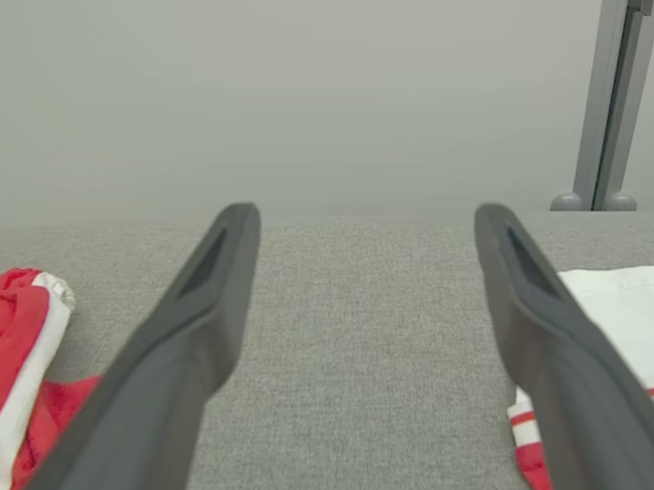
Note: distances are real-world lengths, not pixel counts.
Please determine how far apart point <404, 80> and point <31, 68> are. 44.6 cm
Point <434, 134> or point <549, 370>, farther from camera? Point <434, 134>
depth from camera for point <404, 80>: 65.5 cm
